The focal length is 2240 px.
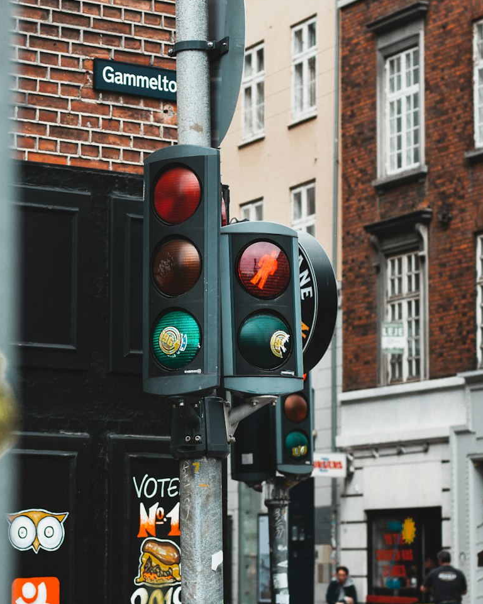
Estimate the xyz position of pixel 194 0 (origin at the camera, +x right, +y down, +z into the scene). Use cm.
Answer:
(-20, -128, 953)

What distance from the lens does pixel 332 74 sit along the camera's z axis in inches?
1793

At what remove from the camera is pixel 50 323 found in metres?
13.0

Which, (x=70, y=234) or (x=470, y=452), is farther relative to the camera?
(x=470, y=452)

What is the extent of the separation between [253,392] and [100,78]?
4970 mm

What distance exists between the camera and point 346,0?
148 ft

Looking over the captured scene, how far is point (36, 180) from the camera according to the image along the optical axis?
13.0 m

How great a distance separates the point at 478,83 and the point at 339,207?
623cm

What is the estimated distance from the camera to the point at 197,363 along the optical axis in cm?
870

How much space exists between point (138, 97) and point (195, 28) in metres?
4.24

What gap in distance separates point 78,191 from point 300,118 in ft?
113

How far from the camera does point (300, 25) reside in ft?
158

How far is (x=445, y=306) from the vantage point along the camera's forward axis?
39.4 metres

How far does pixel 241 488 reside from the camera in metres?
51.2

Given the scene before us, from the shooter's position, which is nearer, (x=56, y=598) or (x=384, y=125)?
(x=56, y=598)

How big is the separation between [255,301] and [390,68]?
34430 millimetres

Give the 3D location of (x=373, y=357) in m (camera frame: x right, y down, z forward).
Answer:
(2.52, 1.05, 42.70)

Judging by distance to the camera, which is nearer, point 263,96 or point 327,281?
point 327,281

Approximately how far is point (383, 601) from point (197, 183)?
1317 inches

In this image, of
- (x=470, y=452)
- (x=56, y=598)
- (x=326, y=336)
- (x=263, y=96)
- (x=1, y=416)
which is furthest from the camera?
(x=263, y=96)

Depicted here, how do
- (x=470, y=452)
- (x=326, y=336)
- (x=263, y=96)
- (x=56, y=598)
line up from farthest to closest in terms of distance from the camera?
(x=263, y=96) > (x=470, y=452) > (x=56, y=598) > (x=326, y=336)

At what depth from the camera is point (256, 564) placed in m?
49.6

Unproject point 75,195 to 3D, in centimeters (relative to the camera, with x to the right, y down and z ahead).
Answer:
(-98, -63, 1322)
